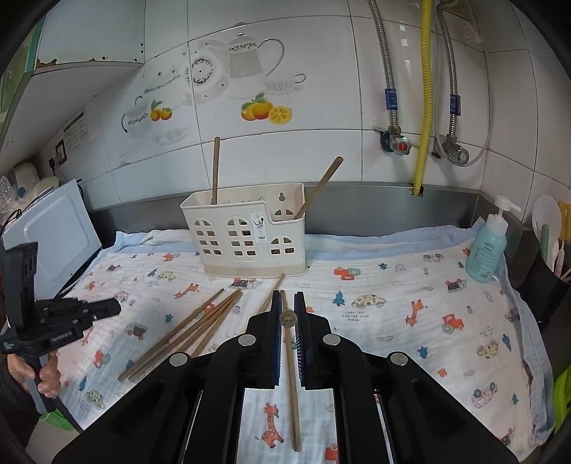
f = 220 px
Prompt: Okay, pixel [190, 239] versus the cream holder at pixel [246, 232]: which one's closer to the camera? Answer in a sentence.
Response: The cream holder at pixel [246, 232] is nearer.

Prompt: Is pixel [278, 251] nearer to the point the photo was taken from than the single chopstick at pixel [291, 357]? Yes or no?
Response: no

Prompt: In this picture, how far from the camera is pixel [403, 302]? Answer in a sentence.
Response: The camera is 28.9 cm from pixel [403, 302].

Prompt: How far into the scene is pixel [385, 315], counting from the camera? Answer in a sentence.
Response: The camera is 27.7 cm from pixel [385, 315].

